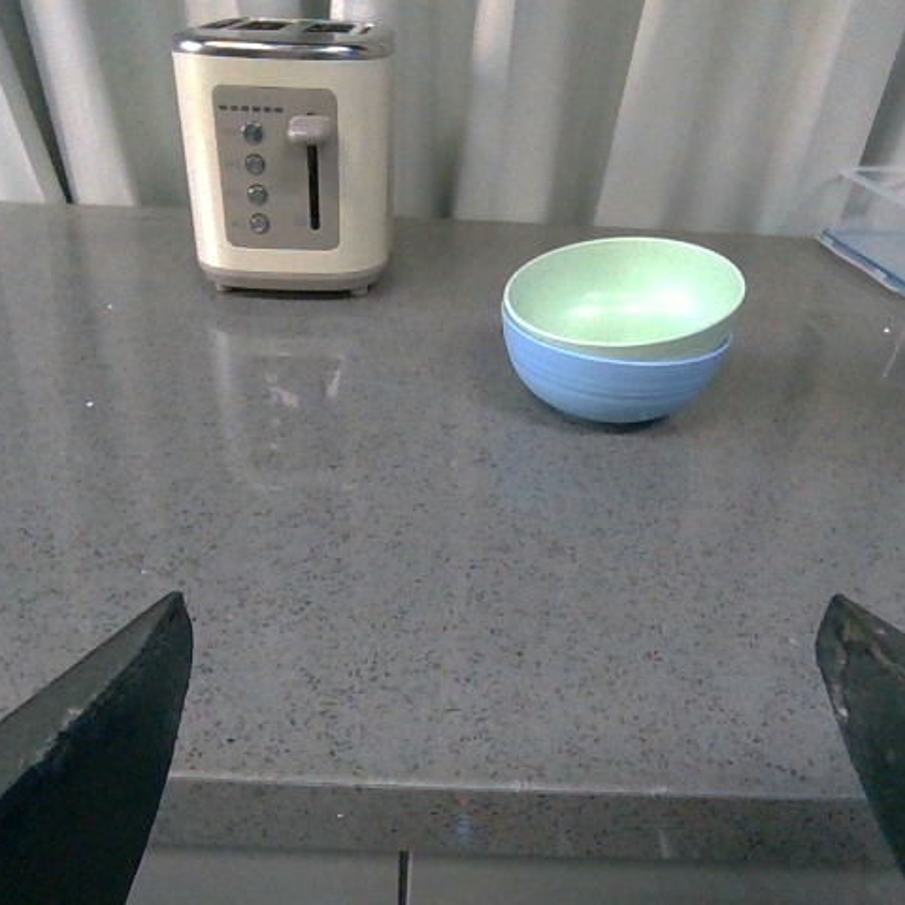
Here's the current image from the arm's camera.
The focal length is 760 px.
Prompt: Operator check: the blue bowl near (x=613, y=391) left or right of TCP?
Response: Right

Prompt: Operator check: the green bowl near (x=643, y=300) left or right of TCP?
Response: Right

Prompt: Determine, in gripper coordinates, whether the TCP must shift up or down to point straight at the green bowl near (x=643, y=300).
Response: Down

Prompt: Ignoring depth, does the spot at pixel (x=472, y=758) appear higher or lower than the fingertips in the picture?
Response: Lower

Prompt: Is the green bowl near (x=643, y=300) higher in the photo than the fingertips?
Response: Yes

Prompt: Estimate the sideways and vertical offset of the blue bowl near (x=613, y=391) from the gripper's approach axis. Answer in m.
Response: 0.091 meters right; 0.099 meters down

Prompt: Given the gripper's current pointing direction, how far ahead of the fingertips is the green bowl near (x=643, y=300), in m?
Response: Approximately 0.393 meters

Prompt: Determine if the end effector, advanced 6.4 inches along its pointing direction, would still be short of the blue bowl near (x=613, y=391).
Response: Yes

